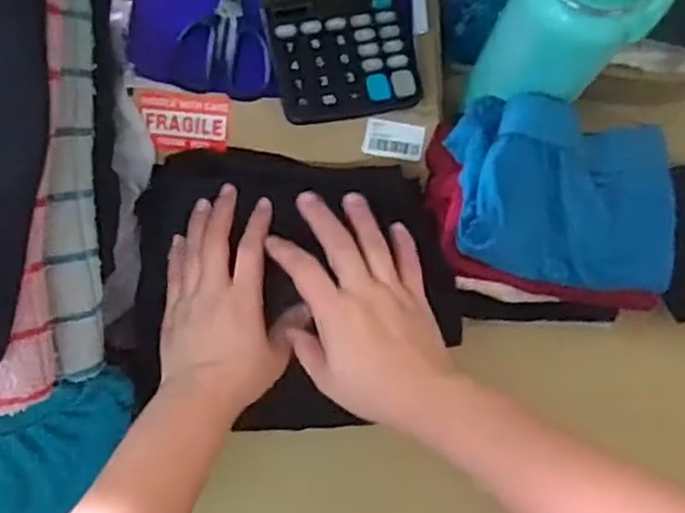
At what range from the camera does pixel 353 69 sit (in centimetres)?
60.3

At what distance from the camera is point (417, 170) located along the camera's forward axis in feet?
2.105

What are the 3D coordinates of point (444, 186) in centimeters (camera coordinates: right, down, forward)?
(8.0, -5.8, 60.8)

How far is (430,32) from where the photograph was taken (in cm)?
65.3

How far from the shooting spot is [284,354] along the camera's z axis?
1.730 ft

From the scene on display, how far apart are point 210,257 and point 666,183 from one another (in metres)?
0.360

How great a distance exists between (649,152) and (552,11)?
6.21 inches

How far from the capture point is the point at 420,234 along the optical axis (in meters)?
0.585

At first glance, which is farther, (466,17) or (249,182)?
(466,17)

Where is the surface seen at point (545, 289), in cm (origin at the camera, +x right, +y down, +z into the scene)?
(16.2, 2.7, 62.3)

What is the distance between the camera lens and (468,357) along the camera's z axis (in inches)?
29.45

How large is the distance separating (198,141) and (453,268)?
237 millimetres

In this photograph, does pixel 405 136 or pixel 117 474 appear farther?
pixel 405 136

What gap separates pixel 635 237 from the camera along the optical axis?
606 mm

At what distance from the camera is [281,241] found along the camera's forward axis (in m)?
0.535

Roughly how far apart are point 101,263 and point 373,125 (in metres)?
0.265

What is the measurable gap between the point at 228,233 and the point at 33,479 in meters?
0.234

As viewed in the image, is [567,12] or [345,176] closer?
[567,12]

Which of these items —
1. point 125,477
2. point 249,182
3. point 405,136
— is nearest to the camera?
point 125,477

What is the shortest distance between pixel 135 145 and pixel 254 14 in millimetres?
157

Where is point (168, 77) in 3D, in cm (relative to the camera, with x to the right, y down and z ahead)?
(-14.2, -14.6, 57.2)

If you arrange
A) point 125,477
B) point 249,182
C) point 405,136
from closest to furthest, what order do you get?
1. point 125,477
2. point 249,182
3. point 405,136

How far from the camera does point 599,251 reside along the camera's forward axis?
0.602 metres
